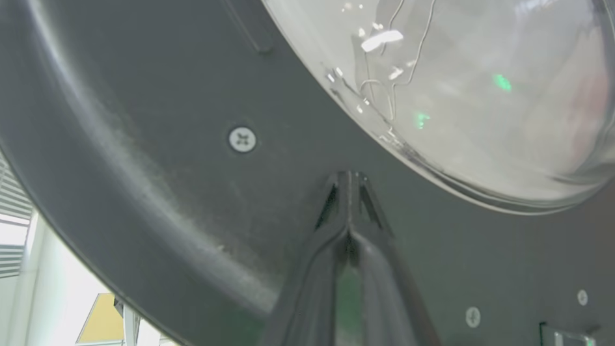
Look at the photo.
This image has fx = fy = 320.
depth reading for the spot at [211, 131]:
0.118 meters
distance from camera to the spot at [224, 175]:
0.116 meters
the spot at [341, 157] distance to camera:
0.127 meters
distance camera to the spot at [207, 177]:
0.115 meters
